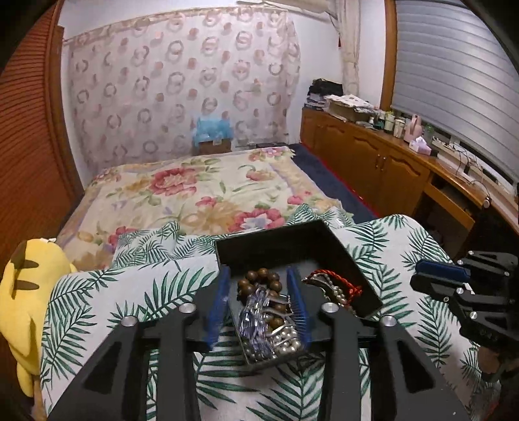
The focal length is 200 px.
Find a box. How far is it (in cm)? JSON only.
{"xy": [307, 246], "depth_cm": 24.1}
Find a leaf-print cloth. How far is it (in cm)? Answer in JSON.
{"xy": [294, 383], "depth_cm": 13.8}
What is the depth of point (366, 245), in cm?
27.4
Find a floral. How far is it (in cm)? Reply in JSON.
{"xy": [262, 218], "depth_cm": 74.2}
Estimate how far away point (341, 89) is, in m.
1.607
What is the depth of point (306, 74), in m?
1.676
